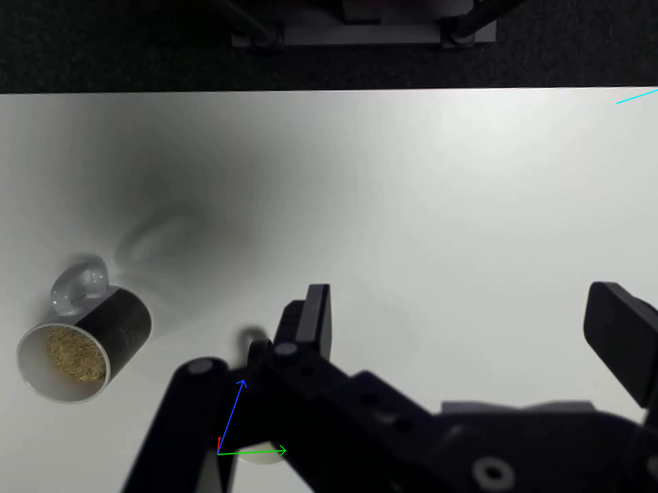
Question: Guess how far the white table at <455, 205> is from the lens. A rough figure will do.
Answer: Estimated at 509 mm.

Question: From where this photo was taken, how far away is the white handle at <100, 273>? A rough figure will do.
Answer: 555 mm or so.

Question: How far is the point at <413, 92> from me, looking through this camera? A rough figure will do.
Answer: Depth: 476 mm.

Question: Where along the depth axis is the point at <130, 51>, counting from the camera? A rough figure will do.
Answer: Looks like 1199 mm.

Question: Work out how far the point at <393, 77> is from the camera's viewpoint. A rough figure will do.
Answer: 1183 mm.

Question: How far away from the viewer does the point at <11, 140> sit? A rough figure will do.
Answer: Maybe 523 mm.

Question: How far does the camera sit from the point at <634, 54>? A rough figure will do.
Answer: 1131 mm from the camera.

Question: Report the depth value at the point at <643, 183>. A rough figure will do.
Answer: Somewhere near 487 mm.

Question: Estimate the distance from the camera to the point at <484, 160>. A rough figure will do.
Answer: Close to 493 mm.

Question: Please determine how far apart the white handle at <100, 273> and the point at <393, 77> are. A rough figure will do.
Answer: Estimated: 887 mm.

